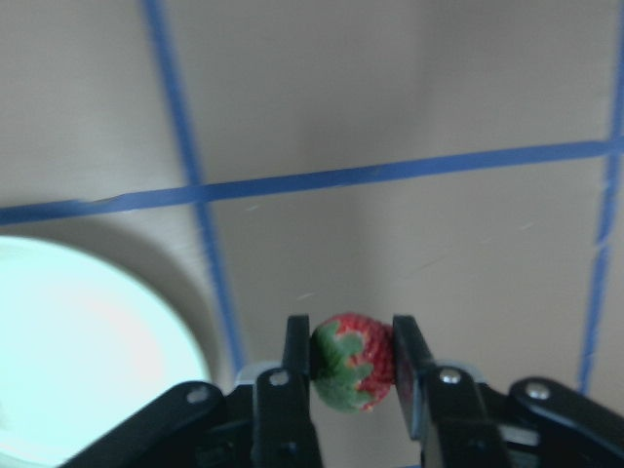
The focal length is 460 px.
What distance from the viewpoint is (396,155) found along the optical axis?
0.250 metres

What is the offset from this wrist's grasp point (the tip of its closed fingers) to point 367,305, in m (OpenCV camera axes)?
(0.018, 0.007, 0.125)

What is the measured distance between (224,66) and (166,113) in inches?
1.50

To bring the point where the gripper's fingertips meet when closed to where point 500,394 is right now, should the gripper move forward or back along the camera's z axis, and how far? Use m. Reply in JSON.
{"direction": "back", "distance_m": 0.047}

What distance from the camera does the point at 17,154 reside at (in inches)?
9.19

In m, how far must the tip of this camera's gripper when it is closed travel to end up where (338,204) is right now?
0.113

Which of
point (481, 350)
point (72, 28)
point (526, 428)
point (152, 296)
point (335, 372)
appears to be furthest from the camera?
point (481, 350)

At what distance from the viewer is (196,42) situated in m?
0.221

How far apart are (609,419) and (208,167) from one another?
205 mm

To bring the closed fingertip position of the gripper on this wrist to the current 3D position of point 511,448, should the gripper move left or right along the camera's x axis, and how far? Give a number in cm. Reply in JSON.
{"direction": "right", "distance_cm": 3.0}

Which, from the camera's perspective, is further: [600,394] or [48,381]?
[600,394]

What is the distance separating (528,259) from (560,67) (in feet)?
0.368

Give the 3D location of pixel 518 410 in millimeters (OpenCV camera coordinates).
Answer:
(45, 41, 104)

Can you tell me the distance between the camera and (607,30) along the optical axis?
0.768ft

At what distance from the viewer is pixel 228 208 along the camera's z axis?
25.3 centimetres

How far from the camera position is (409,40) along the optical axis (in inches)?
8.97

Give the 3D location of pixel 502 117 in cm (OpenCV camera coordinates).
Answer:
(9.9, -6.2, 24.7)

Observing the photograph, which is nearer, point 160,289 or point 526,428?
point 526,428

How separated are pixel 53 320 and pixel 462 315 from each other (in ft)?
0.813

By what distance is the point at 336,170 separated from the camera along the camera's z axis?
0.250 m

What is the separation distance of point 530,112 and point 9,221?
0.946 ft

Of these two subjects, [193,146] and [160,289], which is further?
[160,289]

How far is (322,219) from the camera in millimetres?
260

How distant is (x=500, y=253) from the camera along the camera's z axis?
0.278 metres

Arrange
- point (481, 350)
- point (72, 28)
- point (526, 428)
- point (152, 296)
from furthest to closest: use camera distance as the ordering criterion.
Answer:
point (481, 350) > point (152, 296) > point (72, 28) > point (526, 428)

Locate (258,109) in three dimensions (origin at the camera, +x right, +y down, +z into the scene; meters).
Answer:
(-0.031, -0.063, 0.235)

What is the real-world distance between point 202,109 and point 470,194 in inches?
6.09
